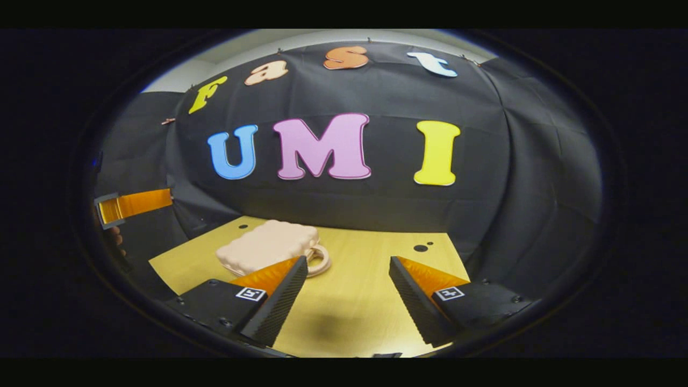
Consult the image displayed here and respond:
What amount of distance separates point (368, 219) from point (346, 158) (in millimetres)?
270

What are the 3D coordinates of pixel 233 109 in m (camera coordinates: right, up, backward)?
(-0.504, 0.501, -0.443)

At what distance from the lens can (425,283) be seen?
88 millimetres

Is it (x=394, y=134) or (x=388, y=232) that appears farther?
(x=388, y=232)

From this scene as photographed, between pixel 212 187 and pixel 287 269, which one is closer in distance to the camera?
pixel 287 269

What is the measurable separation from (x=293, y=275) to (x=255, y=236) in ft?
1.22

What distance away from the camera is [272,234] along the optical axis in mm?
427

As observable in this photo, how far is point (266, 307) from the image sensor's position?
61 millimetres

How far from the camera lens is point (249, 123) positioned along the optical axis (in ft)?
1.58

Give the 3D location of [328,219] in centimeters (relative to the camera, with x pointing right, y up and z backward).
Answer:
(-6.5, -5.9, -65.2)

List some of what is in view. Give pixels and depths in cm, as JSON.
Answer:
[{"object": "wooden table", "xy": [355, 301], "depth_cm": 31.8}]

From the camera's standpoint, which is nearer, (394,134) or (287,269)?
(287,269)

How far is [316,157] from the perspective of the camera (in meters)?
0.52

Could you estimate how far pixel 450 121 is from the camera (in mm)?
368

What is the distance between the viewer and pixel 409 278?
99mm

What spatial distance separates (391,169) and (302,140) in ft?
1.05

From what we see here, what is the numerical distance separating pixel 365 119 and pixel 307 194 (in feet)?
1.21

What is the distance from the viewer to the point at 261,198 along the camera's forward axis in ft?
2.16
